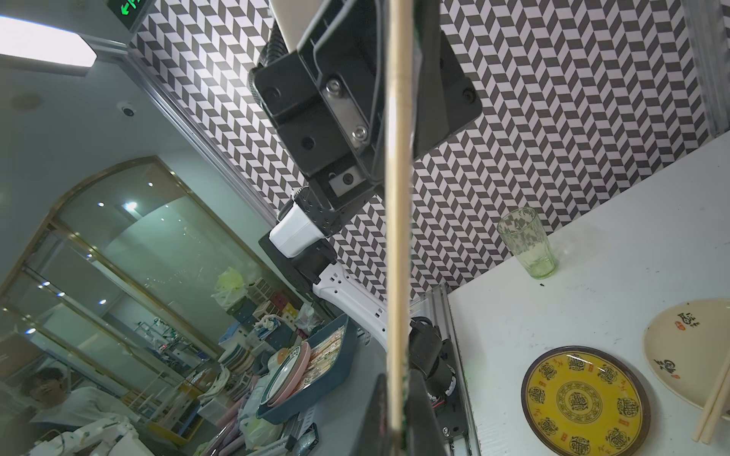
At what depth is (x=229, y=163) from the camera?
2.215 ft

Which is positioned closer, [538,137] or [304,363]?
[538,137]

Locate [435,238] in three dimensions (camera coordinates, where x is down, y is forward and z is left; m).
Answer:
(0.000, 0.715, -0.144)

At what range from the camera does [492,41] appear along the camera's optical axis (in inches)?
20.59

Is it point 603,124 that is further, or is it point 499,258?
point 499,258

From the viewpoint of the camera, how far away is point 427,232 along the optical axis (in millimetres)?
709

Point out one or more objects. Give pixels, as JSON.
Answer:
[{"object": "stick", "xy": [397, 237]}]

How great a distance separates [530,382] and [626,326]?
0.546 ft

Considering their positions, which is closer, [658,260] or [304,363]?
[658,260]

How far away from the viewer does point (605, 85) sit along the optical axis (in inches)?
21.29

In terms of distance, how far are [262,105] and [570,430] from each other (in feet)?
1.571

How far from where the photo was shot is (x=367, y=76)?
11.0 centimetres

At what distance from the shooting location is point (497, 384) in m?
0.449

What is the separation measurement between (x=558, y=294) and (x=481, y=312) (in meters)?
0.160

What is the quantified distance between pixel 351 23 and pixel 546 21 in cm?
61.6

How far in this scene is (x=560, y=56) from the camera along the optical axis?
0.525 meters

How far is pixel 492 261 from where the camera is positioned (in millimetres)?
723

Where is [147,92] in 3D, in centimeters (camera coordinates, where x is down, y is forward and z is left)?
(-31.5, 58.8, 55.0)
